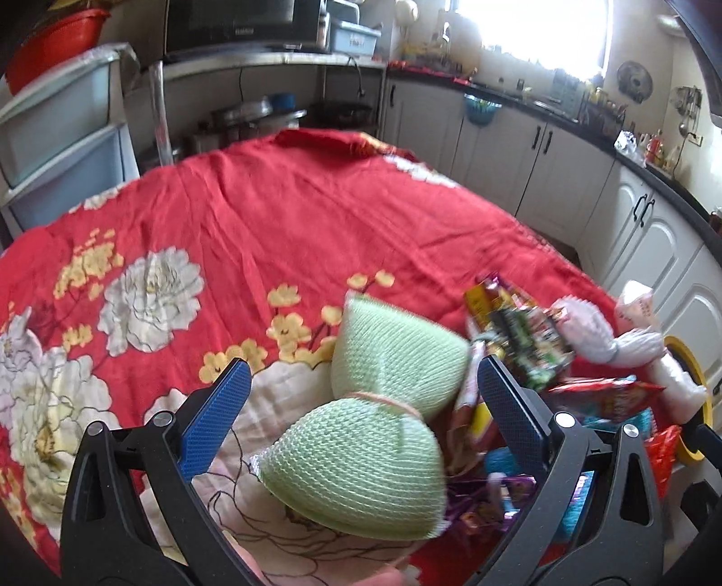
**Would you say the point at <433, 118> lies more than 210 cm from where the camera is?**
No.

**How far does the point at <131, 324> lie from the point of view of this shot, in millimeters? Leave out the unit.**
159

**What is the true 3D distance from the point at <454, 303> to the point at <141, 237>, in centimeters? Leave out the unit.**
31.6

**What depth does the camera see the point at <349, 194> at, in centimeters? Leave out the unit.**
31.8

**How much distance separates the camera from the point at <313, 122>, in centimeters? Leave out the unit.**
116.7

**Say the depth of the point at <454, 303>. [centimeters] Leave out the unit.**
21.0

